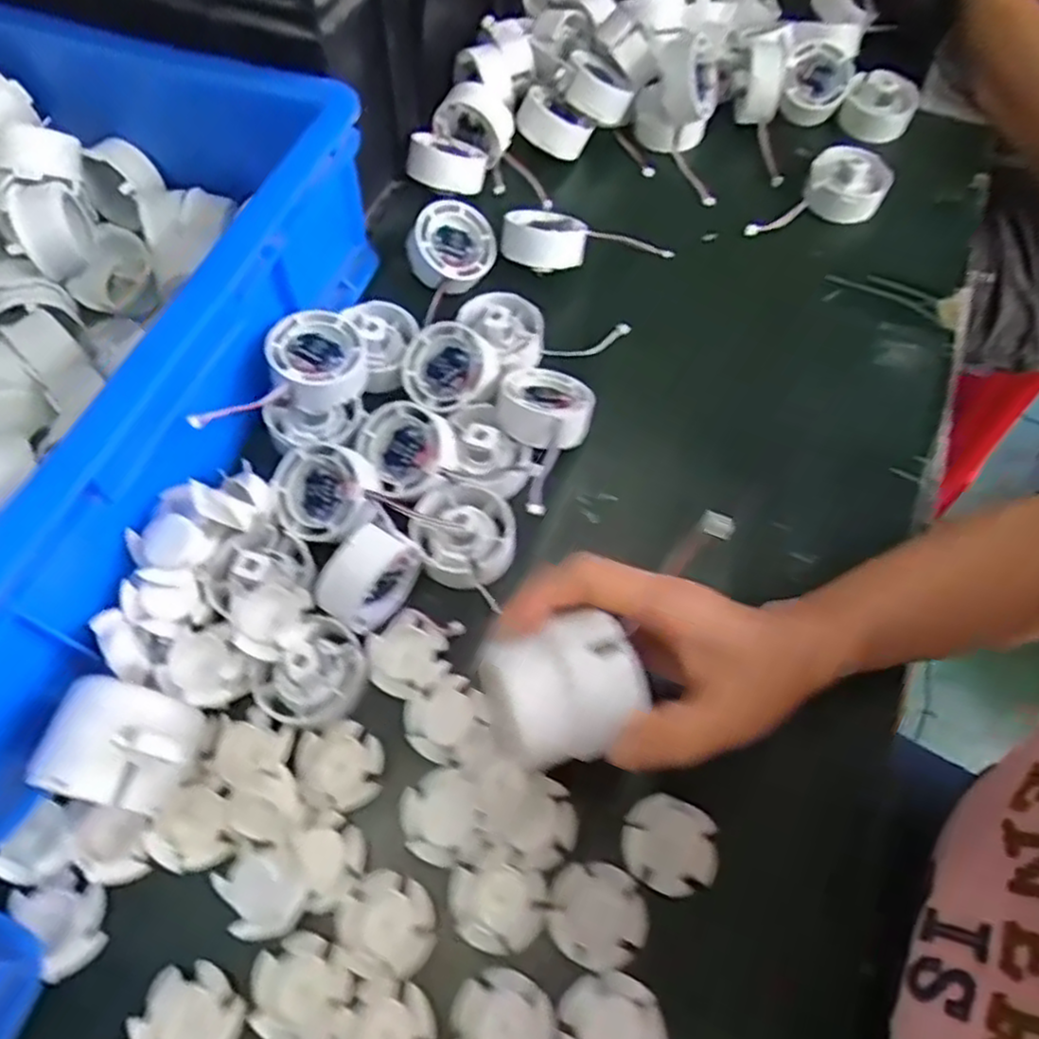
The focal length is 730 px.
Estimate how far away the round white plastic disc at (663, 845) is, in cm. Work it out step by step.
Endpoints: (669, 795), (669, 898)
True size ~ 4.7 cm
Apparent size = 898 - 795 = 103 px
Depth = focal length * true size / apparent size = 730 * 4.7 / 103 = 33.3 cm
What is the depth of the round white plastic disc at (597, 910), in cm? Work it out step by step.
Endpoints: (597, 862), (597, 972)
True size ~ 4.9 cm
Apparent size = 972 - 862 = 110 px
Depth = focal length * true size / apparent size = 730 * 4.9 / 110 = 32.5 cm
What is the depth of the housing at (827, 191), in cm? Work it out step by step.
Endpoints: (752, 237), (847, 145)
True size ~ 9.9 cm
Apparent size = sqrt((847 - 752)**2 + (237 - 145)**2) = 132 px
Depth = focal length * true size / apparent size = 730 * 9.9 / 132 = 54.8 cm
